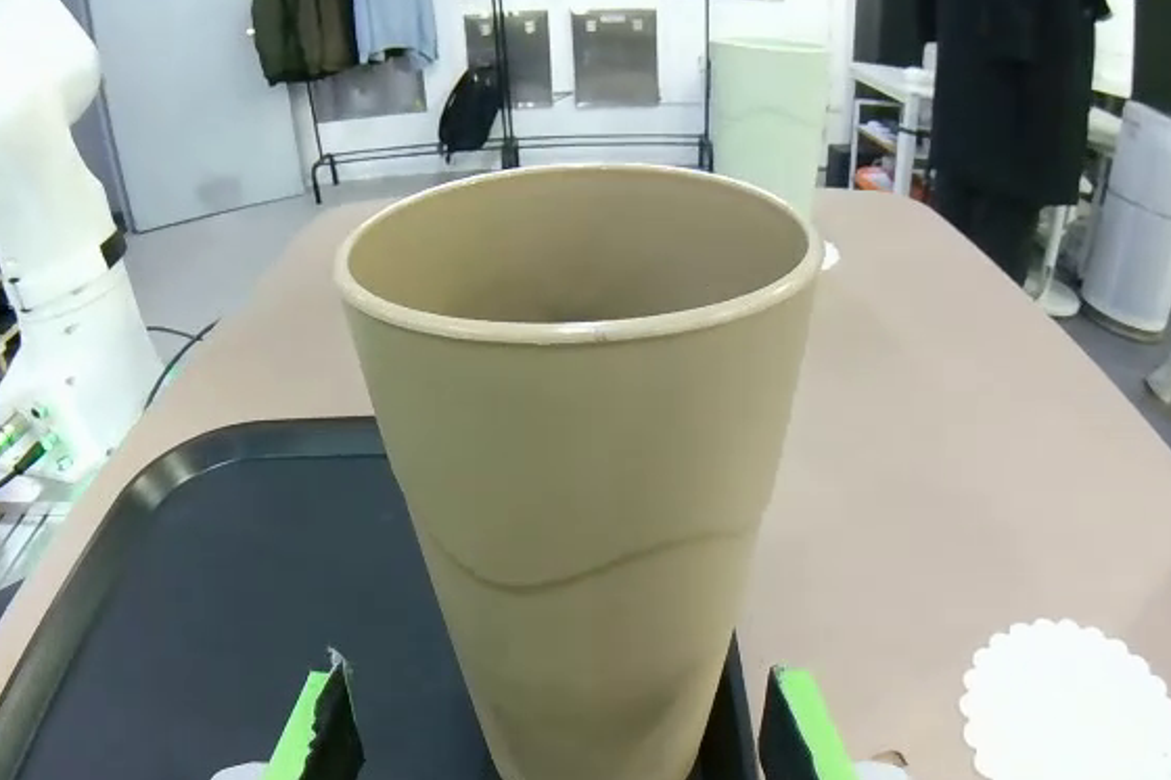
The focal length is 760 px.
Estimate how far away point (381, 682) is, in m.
0.248
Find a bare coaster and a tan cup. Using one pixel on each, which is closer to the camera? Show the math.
Bare coaster: pixel (1075, 730), depth ≈ 20.7 cm
Tan cup: pixel (584, 521), depth ≈ 11.7 cm
Depths: 11.7 < 20.7
Closer to the camera: tan cup
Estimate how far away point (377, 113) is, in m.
3.543
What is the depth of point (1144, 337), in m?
2.219
